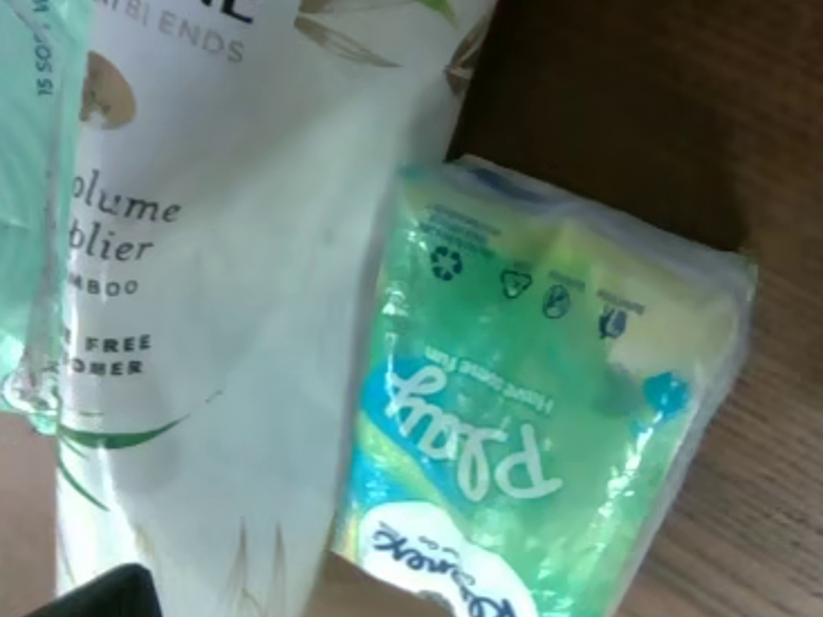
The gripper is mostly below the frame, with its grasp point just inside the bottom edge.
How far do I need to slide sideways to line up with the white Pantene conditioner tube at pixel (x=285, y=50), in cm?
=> 2.5 cm to the left or so.
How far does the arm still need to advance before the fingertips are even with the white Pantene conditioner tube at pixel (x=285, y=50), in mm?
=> Around 18 mm to go.
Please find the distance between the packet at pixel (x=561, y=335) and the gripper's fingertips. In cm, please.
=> About 3.7 cm.
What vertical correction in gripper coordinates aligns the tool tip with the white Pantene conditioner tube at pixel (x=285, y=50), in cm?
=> Move the gripper 6.7 cm up.
